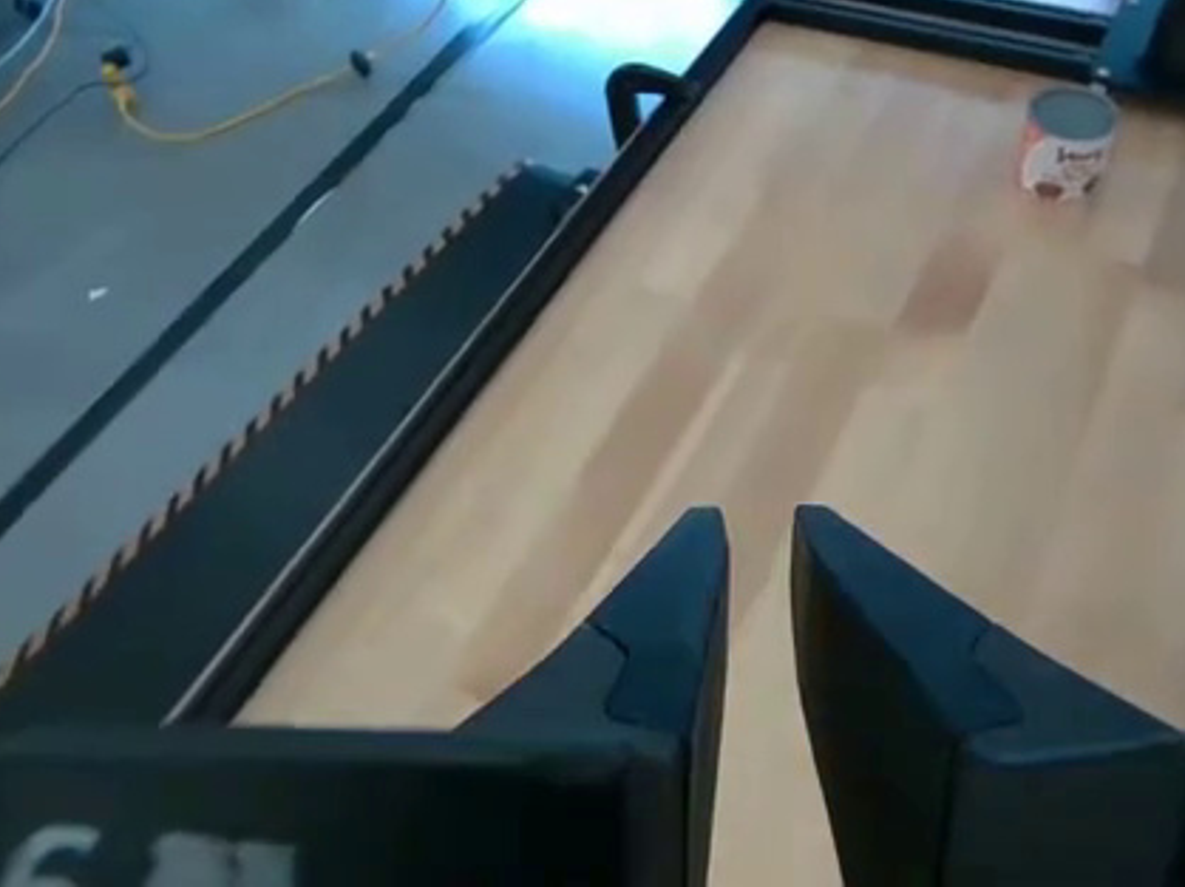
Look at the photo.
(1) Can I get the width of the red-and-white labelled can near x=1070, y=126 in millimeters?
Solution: 60 mm
